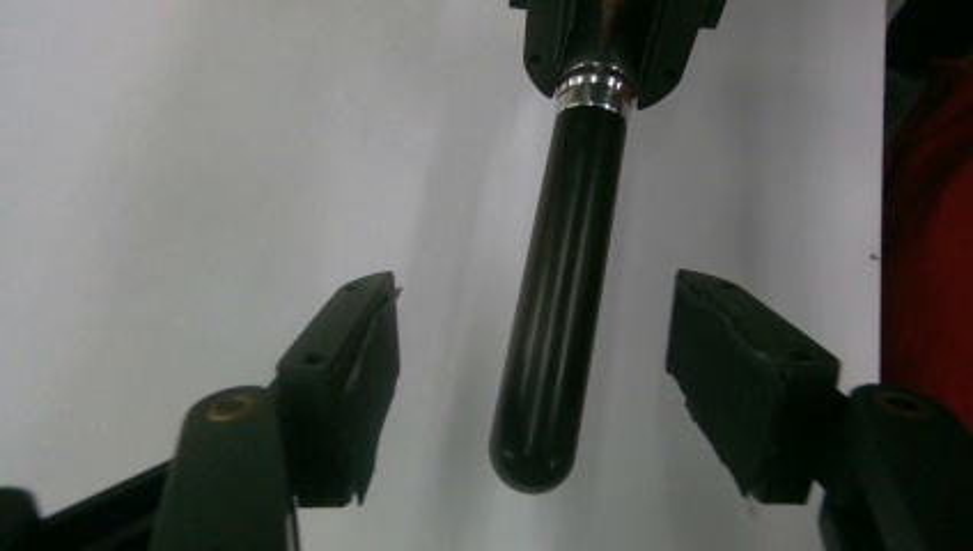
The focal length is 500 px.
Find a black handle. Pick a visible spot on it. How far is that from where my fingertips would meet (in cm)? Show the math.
Where the fingertips would meet: pixel (529, 309), depth ≈ 11.4 cm
Black handle: pixel (551, 338), depth ≈ 9.3 cm
Forward = object depth − fingertip depth = 9.3 − 11.4 = -2.1 cm
Right of the fingertips ≈ 0.2 cm
Down from the fingertips ≈ 0.4 cm
Straight-line distance = √(forward² + right² + down²) = √((-2.1)² + 0.2² + 0.4²) = 2.1 cm
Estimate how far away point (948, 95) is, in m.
0.246
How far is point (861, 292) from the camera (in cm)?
16.2
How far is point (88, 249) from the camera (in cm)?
16.7
